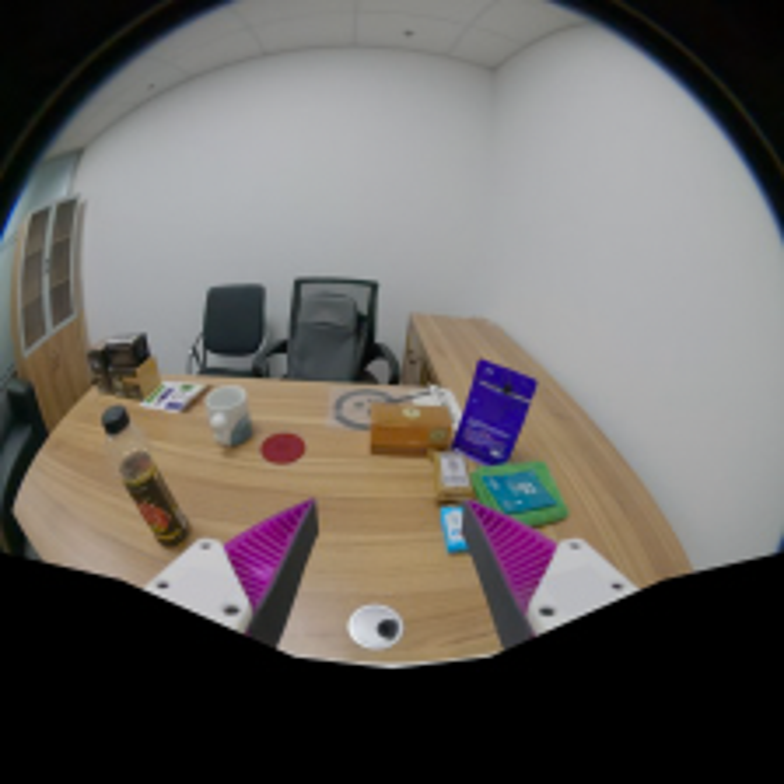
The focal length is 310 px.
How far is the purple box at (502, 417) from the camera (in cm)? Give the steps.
Actual span ≈ 11.7 cm
Opposite edges: (466, 405), (523, 424)
Span in the image = √((523 - 466)² + (424 - 405)²) = 60 px
Distance from the camera = focal length × actual span / span in the image = 310 × 11.7 / 60 = 60.5 cm
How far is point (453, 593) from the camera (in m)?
0.345
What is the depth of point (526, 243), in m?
1.189
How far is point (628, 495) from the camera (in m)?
0.512
